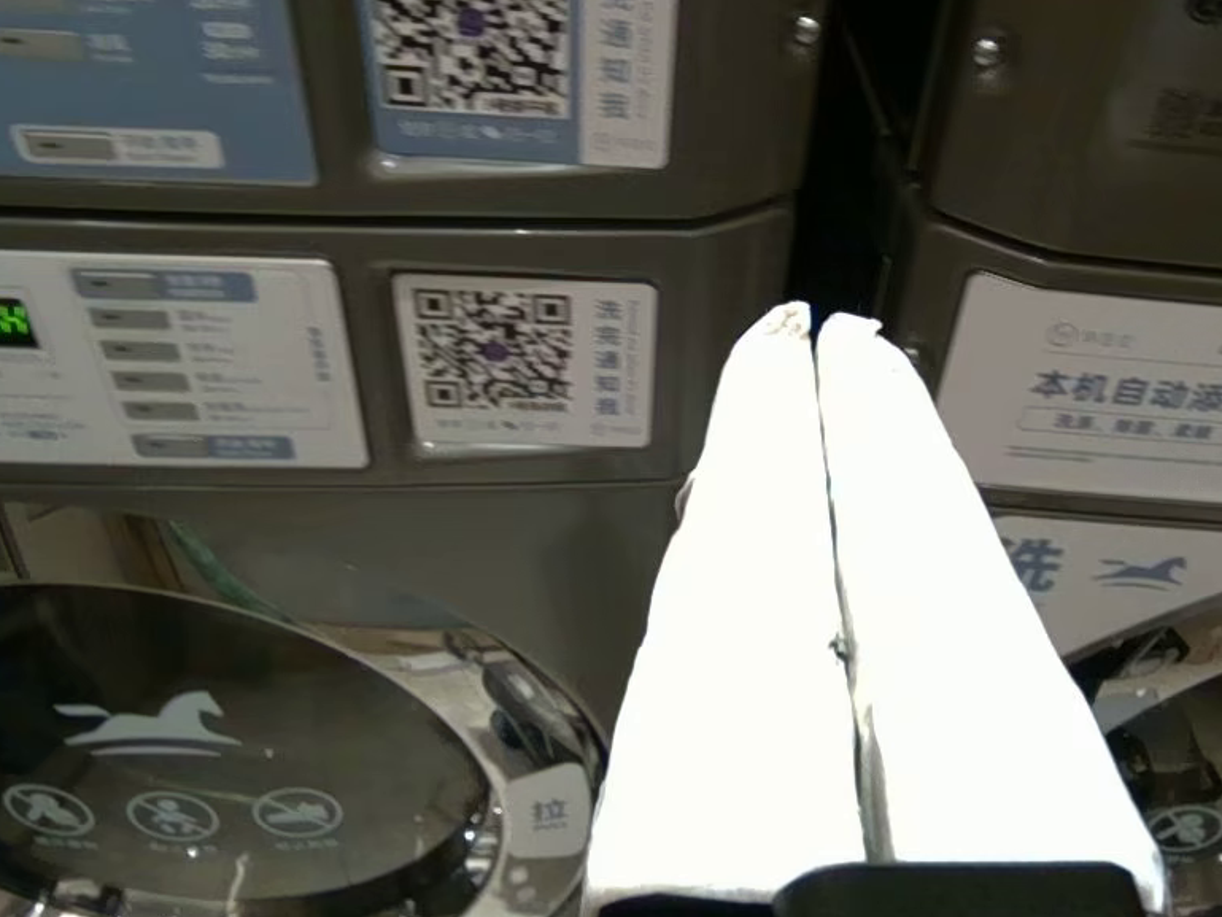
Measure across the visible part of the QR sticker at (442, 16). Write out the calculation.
Actual size ≈ 6.2 cm
Edges: (371, 13), (569, 23)
Size in the image = √((569 − 371)² + (23 − 13)²) = 198 px
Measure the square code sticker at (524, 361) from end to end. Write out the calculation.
Actual size ≈ 10.0 cm
Edges: (402, 358), (651, 365)
Size in the image = √((651 − 402)² + (365 − 358)²) = 249 px
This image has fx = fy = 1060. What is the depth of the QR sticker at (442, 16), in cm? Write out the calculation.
Depth = focal length × actual size / size in the image = 1060 × 6.2 / 198 = 33.2 cm
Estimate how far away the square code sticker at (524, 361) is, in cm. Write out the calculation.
Depth = focal length × actual size / size in the image = 1060 × 10.0 / 249 = 42.6 cm
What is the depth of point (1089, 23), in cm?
34.6
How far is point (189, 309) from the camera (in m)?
0.391
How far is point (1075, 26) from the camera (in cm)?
34.8
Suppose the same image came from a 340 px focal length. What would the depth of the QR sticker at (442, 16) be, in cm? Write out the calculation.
Depth = focal length × actual size / size in the image = 340 × 6.2 / 198 = 10.6 cm
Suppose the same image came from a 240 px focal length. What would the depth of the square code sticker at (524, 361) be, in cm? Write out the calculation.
Depth = focal length × actual size / size in the image = 240 × 10.0 / 249 = 9.6 cm
